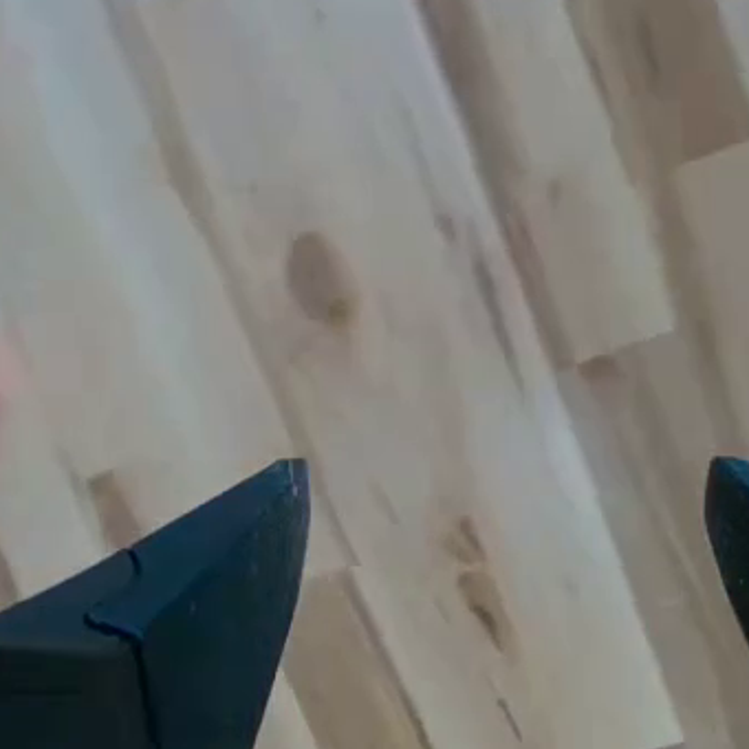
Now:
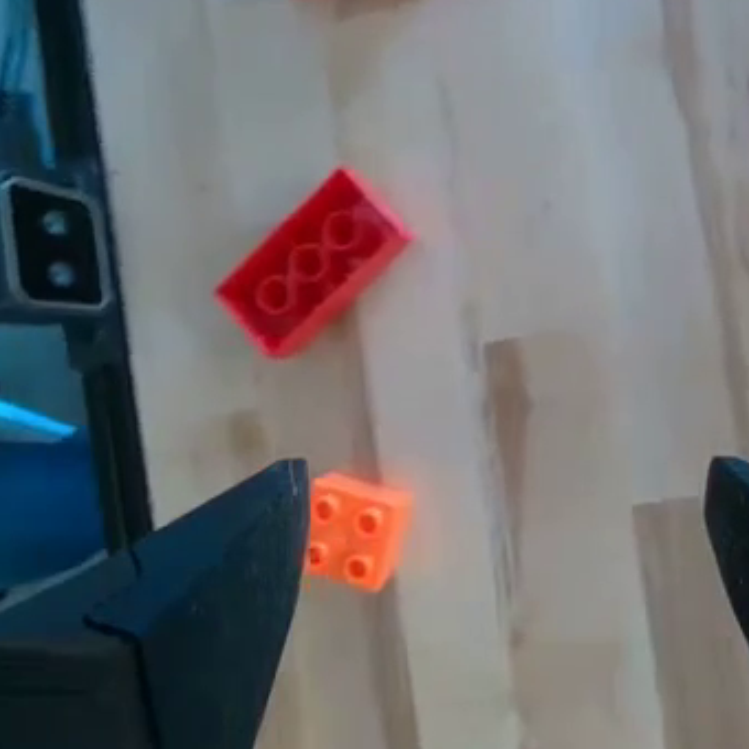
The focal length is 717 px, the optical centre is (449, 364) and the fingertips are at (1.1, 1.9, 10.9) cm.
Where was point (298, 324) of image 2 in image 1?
out of view
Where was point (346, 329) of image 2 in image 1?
out of view
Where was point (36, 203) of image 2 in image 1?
out of view
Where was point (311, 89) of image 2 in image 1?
out of view
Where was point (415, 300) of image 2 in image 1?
[12, 448]
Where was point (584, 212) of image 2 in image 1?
[137, 340]
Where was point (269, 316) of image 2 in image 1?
out of view
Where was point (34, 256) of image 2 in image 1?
out of view
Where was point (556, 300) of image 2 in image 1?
[135, 427]
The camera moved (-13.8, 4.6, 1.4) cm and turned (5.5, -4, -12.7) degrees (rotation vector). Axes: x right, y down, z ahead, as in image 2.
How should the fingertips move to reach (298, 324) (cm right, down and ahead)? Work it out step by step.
Match in image 1: out of view, so can't triangulate
Depth ≈ 24.5 cm
Right of the camera = (x − centre x) × depth ÷ focal length = (298 − 449) × 24.5 ÷ 717 = -5.2 cm
Down from the camera = (y − centre y) × depth ÷ focal length = (324 − 364) × 24.5 ÷ 717 = -1.4 cm
Offset = (right, down, depth) − fingertips = (-5.2, -1.4, 24.5) − (1.1, 1.9, 10.9) = (-6.3, -3.3, 13.6) cm
Is that point where the fingertips would close? no
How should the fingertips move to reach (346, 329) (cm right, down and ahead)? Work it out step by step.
Match in image 1: out of view, so can't triangulate
Depth ≈ 26.3 cm
Right of the camera = (x − centre x) × depth ÷ focal length = (346 − 449) × 26.3 ÷ 717 = -3.8 cm
Down from the camera = (y − centre y) × depth ÷ focal length = (329 − 364) × 26.3 ÷ 717 = -1.3 cm
Offset = (right, down, depth) − fingertips = (-3.8, -1.3, 26.3) − (1.1, 1.9, 10.9) = (-4.9, -3.2, 15.4) cm
Is that point where the fingertips would close? no
